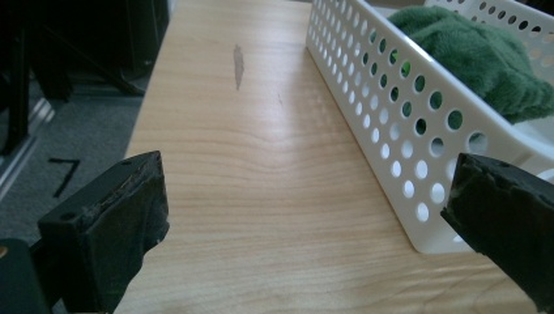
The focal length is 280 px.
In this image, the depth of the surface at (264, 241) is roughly 14.3cm.
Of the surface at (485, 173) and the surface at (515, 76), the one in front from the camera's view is the surface at (485, 173).
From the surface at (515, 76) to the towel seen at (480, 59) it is 2.4cm.
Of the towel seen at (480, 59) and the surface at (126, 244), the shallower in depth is the surface at (126, 244).
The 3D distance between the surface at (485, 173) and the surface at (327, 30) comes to 21.7cm.
